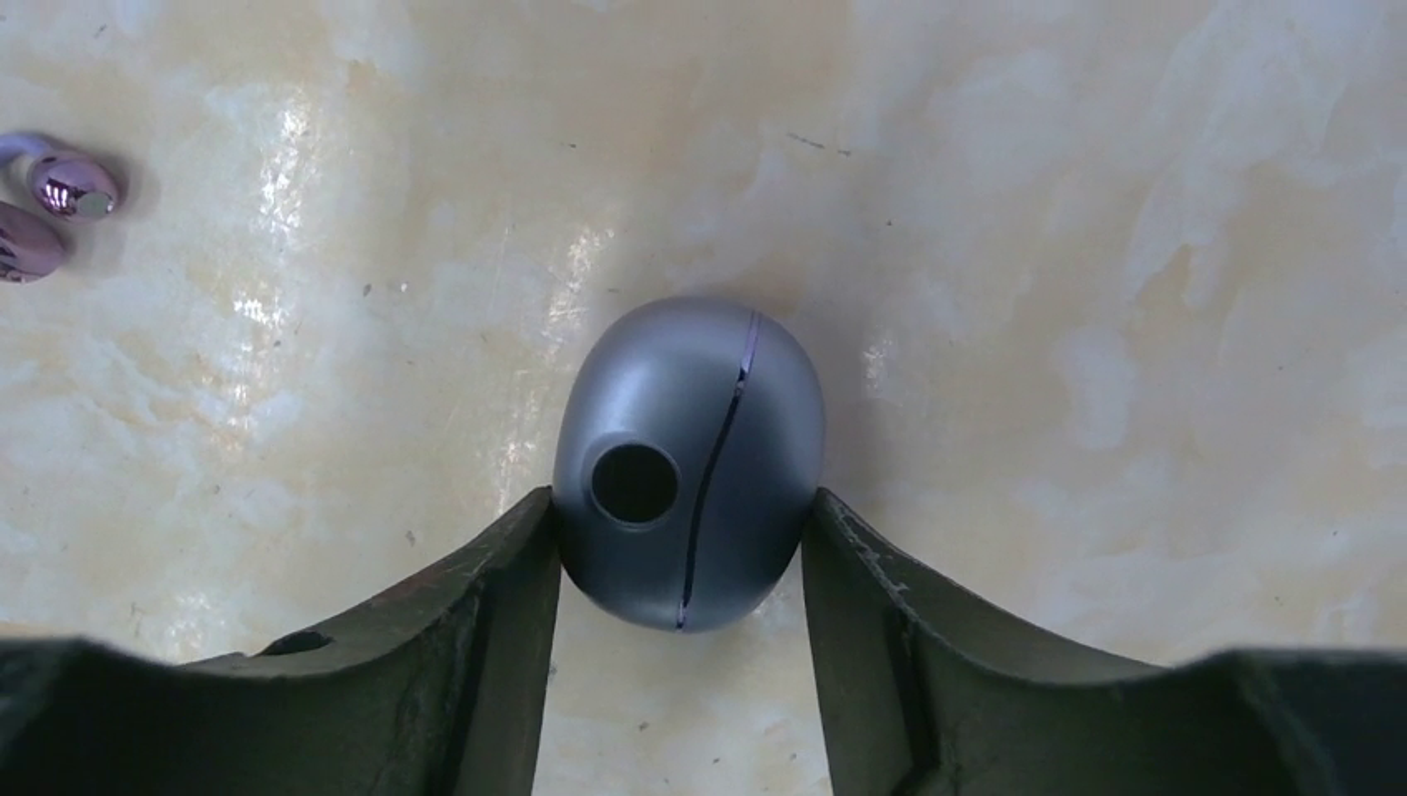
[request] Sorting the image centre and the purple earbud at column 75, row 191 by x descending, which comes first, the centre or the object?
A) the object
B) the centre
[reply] B
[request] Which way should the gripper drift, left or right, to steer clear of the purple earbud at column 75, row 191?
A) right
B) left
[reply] A
